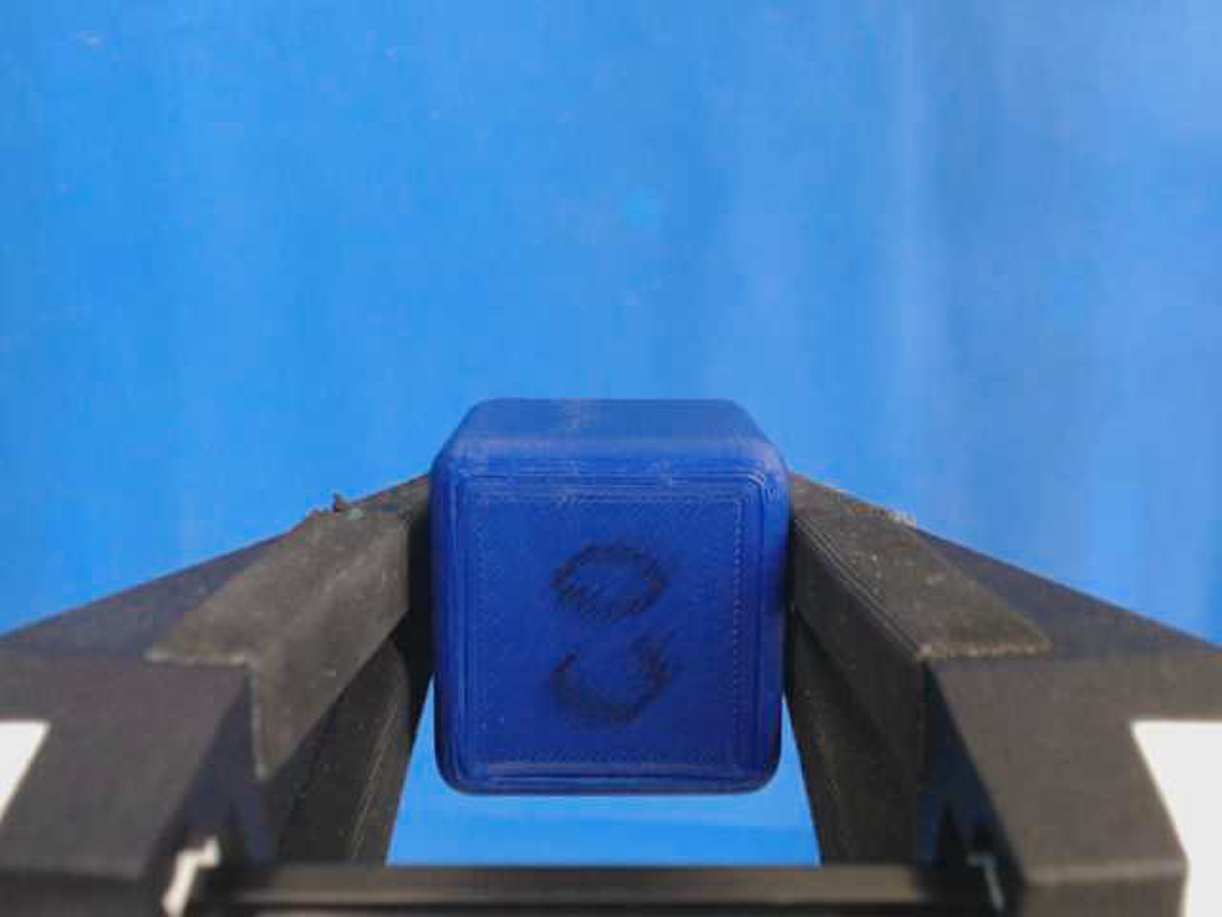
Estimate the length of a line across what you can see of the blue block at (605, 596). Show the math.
Real size ~ 3.8 cm
Opposite edges: (436, 596), (781, 596)
Apparent size = 781 - 436 = 345 px
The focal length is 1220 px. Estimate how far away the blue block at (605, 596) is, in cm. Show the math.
Depth = focal length * real size / apparent size = 1220 * 3.8 / 345 = 13.4 cm
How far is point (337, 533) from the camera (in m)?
0.13
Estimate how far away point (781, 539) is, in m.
0.13
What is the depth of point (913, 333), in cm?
38.1
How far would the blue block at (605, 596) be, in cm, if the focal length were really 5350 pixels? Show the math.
Depth = focal length * real size / apparent size = 5350 * 3.8 / 345 = 58.9 cm
